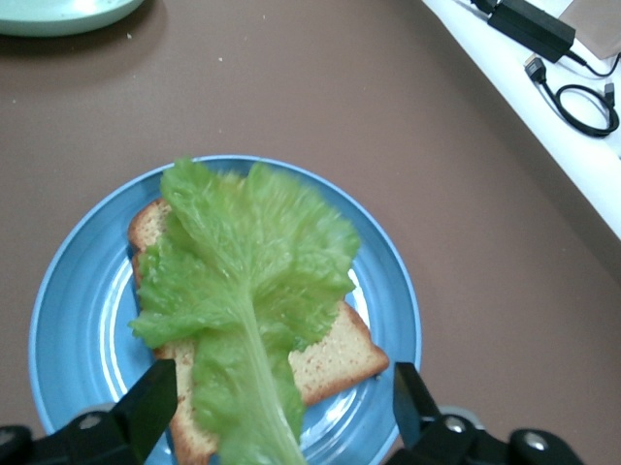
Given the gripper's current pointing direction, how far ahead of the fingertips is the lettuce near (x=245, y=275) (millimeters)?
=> 29 millimeters more.
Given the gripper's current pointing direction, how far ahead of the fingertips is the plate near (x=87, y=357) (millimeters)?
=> 16 millimeters more.
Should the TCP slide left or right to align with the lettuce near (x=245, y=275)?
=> Left, judging by the image.
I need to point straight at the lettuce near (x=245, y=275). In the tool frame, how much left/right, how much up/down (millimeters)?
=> Go 23 millimeters left and 36 millimeters up.
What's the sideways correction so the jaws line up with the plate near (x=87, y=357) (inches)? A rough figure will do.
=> From here, 4 inches left.
